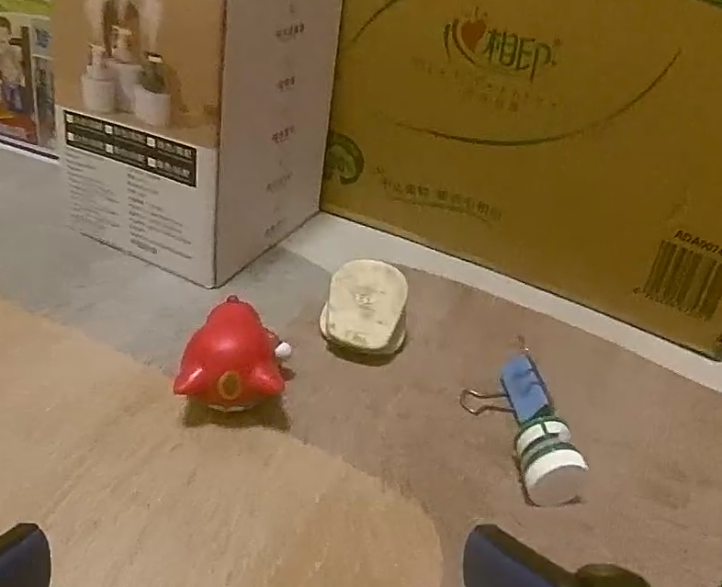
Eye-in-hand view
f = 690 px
> depth from camera for the point at column 306, row 485
Answer in a sentence.
Measured from the camera, the point at column 306, row 485 is 29.8 centimetres away.
> depth from camera for the point at column 656, row 138
Answer in a sentence.
Measured from the camera, the point at column 656, row 138 is 38.5 centimetres away.
> depth from camera for the point at column 682, row 572
Answer in a sentence.
Measured from the camera, the point at column 682, row 572 is 28.7 centimetres away.
